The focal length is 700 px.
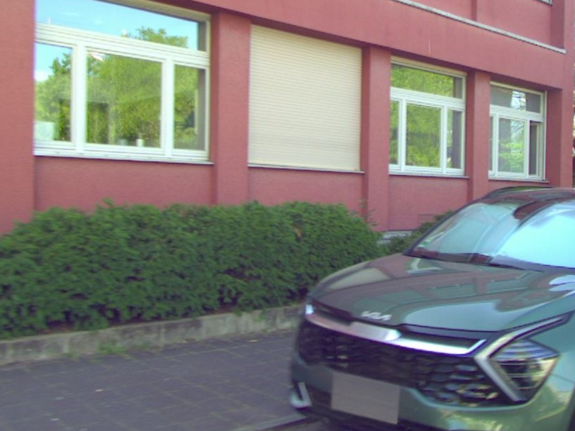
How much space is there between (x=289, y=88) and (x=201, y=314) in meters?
4.27

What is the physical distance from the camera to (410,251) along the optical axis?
496 centimetres

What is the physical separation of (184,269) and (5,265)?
172cm

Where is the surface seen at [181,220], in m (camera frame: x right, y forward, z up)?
(-1.10, 7.27, -0.05)

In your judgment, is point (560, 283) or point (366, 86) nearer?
point (560, 283)

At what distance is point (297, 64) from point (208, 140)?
1950mm

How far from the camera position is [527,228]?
461 centimetres

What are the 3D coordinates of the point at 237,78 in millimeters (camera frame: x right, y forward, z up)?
(-662, 9346, 1763)

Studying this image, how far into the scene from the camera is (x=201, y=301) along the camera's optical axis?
7.02 m

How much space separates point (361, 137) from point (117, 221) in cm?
569

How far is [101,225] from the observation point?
20.7 ft

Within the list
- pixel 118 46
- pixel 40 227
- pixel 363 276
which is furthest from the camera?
pixel 118 46

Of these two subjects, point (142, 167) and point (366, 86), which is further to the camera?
point (366, 86)

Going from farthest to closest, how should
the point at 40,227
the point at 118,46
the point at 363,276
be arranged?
1. the point at 118,46
2. the point at 40,227
3. the point at 363,276

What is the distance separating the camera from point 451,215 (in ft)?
17.1

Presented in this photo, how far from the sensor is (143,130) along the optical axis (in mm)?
10633

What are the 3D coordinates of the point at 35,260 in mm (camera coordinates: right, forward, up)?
(-2135, 5873, -366)

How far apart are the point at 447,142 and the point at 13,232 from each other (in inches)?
346

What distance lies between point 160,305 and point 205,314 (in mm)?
554

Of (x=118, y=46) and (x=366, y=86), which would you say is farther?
(x=366, y=86)

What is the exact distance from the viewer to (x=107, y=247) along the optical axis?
6261 millimetres

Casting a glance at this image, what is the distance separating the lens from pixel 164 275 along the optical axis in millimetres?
6664

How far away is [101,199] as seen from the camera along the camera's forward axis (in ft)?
26.8
